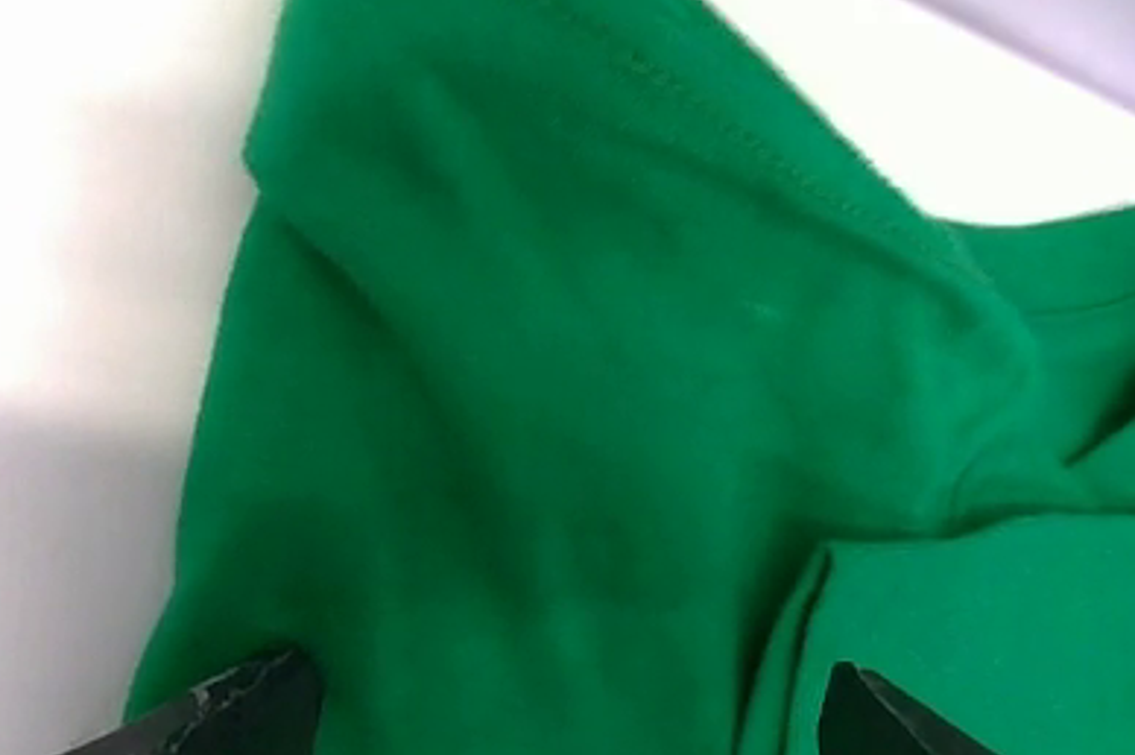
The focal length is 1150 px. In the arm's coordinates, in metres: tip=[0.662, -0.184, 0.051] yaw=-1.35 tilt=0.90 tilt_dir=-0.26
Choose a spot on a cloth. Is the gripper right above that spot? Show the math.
Cloth: pixel (618, 419)
Going straight down, the gripper lands at: (503, 652)
Offset right in the picture ≈ 0.018 m
Offset up in the picture ≈ 0.033 m
Picture right, in the arm's axes = (cos(yaw), sin(yaw)) = (cos(-1.35), sin(-1.35)) = (0.219, -0.976)
Picture up, in the arm's axes = (-sin(yaw), cos(yaw)) = (0.976, 0.219)
Move = offset right * picture right + offset up * picture up = 0.018 * (0.219, -0.976) + 0.033 * (0.976, 0.219) = (0.036, -0.010) m
Target = tip + move = (0.662, -0.184) + (0.036, -0.010) = (0.698, -0.194) m
Length of the move = sqrt(0.036^2 + (-0.010)^2) = 0.037 m
Lined up (within 0.02 m)? 0.037 >= 0.02, so no
